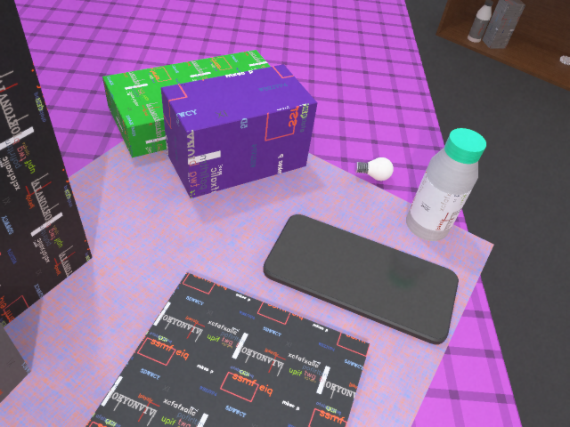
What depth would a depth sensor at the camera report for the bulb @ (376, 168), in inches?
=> 19.8 inches.
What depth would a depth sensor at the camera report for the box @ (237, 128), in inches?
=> 17.2 inches.
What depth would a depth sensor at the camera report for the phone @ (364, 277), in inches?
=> 16.6 inches.
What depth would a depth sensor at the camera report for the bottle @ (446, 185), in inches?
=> 16.5 inches.
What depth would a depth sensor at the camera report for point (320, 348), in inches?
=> 14.7 inches.
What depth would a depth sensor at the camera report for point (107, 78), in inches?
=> 20.6 inches.
